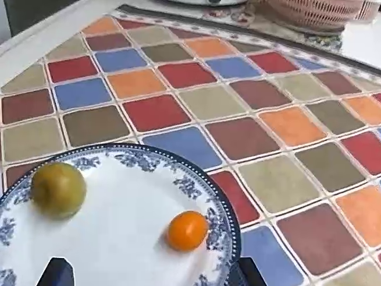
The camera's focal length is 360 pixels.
What is the true 3D distance from the blue-rimmed white plate located at column 123, row 264 to the green-yellow fruit located at column 59, row 189? -> roughly 0.081 m
I'd like the distance from the camera to the blue-rimmed white plate located at column 123, row 264. -> It's about 0.283 m away.
What's the distance from my viewpoint to the green-yellow fruit located at column 59, row 189? -> 0.292 m, roughly.
To grasp the green-yellow fruit located at column 59, row 189, what opening width is needed? -> 0.051 m, roughly.
